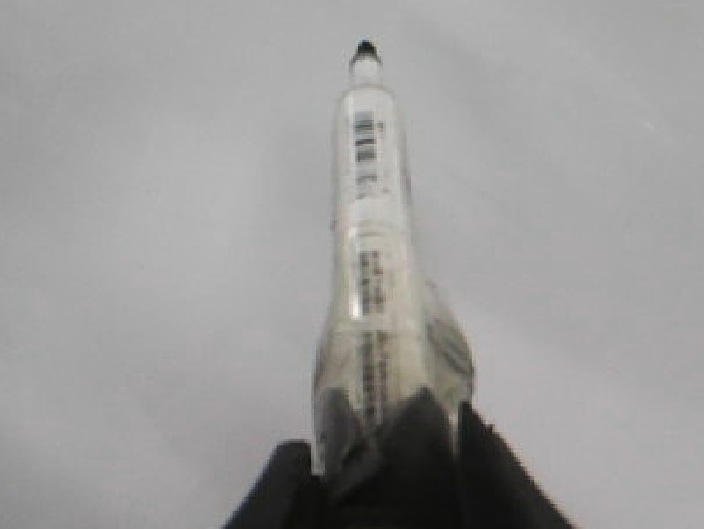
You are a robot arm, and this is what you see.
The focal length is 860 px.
the spot at pixel (81, 236) vs the spot at pixel (367, 304) closest: spot at pixel (367, 304)
the spot at pixel (552, 67) depth estimate (millimeters): 244
the spot at pixel (120, 311) depth from viewpoint (millimeters): 340
the spot at pixel (376, 487) camera distance (millimeters): 98
the spot at pixel (541, 294) depth from viewpoint (millimeters): 262
